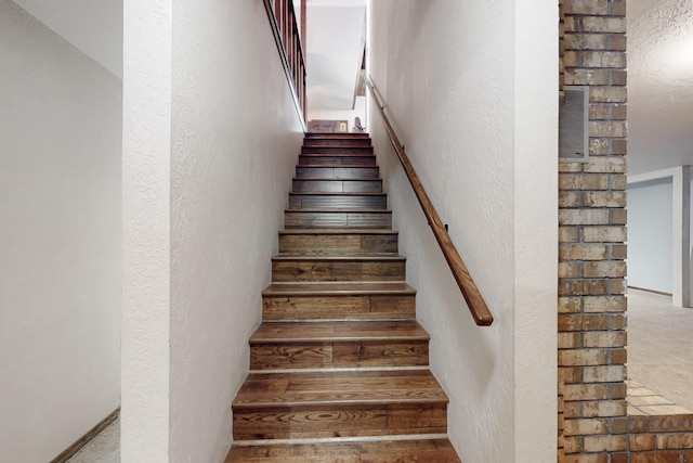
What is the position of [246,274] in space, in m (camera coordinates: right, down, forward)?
(-0.51, 0.22, 1.56)

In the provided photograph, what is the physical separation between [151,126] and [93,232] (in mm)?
1585

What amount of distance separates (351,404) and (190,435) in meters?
0.67

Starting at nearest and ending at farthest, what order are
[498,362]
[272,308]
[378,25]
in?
[498,362] < [272,308] < [378,25]

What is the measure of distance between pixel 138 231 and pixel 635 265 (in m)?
8.98

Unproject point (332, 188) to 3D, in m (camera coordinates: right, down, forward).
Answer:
(-0.14, -0.46, 3.24)

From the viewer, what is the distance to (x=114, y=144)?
2123mm

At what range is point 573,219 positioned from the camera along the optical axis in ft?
3.57

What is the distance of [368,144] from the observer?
4.14 meters

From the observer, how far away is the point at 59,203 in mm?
1719

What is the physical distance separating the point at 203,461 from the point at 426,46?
216cm

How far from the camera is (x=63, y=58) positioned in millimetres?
1745

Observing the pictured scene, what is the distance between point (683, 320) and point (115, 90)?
6826 millimetres

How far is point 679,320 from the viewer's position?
4.12 meters

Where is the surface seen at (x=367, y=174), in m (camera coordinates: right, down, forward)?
(0.24, -0.64, 3.43)

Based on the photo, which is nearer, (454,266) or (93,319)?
(454,266)

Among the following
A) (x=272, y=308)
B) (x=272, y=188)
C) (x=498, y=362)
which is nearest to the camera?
(x=498, y=362)

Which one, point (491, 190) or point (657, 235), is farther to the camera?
point (657, 235)

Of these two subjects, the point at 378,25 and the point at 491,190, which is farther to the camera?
the point at 378,25

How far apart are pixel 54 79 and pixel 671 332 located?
5.94 metres

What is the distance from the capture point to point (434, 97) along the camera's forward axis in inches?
62.7

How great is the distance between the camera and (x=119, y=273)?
222 centimetres

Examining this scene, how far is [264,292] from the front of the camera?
1.86 meters
